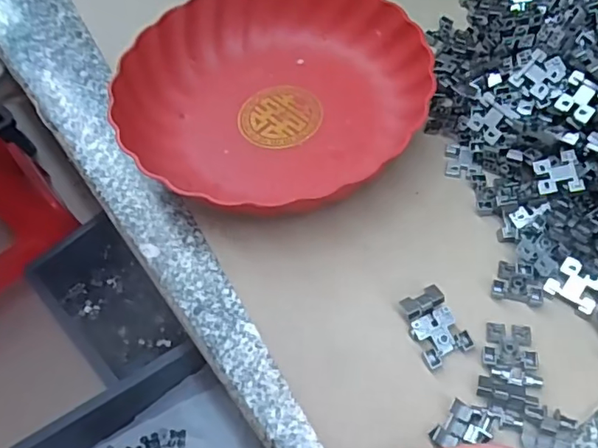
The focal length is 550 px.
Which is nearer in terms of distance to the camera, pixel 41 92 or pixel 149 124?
pixel 149 124

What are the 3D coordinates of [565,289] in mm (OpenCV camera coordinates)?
(174, 43, 342)

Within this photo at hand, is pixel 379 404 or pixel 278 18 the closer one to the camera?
pixel 379 404

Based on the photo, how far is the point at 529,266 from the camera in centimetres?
35.1

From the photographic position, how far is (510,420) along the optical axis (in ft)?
1.005

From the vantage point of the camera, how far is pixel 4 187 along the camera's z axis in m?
1.193

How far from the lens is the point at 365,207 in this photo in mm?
416

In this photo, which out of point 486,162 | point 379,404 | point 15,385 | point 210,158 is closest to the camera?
point 379,404

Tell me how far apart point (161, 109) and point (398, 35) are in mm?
211

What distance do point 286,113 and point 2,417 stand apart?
1.371 metres

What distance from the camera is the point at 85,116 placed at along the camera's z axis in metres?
0.509

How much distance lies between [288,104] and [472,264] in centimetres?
21.3

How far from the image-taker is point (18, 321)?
1.418 m

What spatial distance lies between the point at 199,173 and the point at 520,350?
0.270 meters

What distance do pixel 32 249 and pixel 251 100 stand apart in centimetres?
100.2

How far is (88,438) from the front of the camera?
1.008 metres

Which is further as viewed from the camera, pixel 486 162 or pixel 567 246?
pixel 486 162

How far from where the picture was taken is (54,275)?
127.2 centimetres

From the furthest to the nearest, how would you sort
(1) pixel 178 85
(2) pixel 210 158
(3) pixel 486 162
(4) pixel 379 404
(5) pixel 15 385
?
1. (5) pixel 15 385
2. (1) pixel 178 85
3. (2) pixel 210 158
4. (3) pixel 486 162
5. (4) pixel 379 404

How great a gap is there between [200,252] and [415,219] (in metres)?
0.159

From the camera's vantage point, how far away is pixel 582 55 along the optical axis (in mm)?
365

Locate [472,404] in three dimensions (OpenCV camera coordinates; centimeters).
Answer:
(10.4, 10.8, 31.8)

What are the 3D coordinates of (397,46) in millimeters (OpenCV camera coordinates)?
(84, -150, 461)
